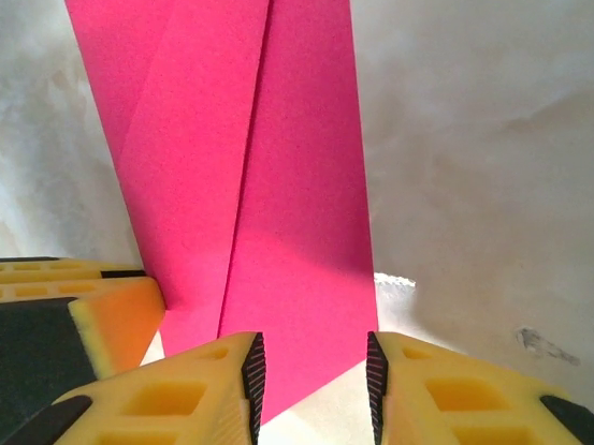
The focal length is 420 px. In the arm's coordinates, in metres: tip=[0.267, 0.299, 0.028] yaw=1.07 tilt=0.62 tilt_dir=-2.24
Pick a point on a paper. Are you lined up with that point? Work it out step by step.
Paper: at (226, 95)
Where the gripper would land, going straight down: (358, 309)
Error right in the picture ≈ -0.040 m
Error up in the picture ≈ 0.051 m
Picture right, in the arm's axes = (cos(yaw), sin(yaw)) = (cos(1.07), sin(1.07)) = (0.480, 0.877)
Picture up, in the arm's axes = (-sin(yaw), cos(yaw)) = (-0.877, 0.480)
Move = error right · picture right + error up · picture up = -0.040 · (0.480, 0.877) + 0.051 · (-0.877, 0.480) = (-0.064, -0.011) m
Goal = tip + move = (0.267, 0.299) + (-0.064, -0.011) = (0.203, 0.288) m
Distance to move = √((-0.064)² + (-0.011)²) = 0.065 m
Lined up (within 0.02 m)? 0.065 ≥ 0.02, so no
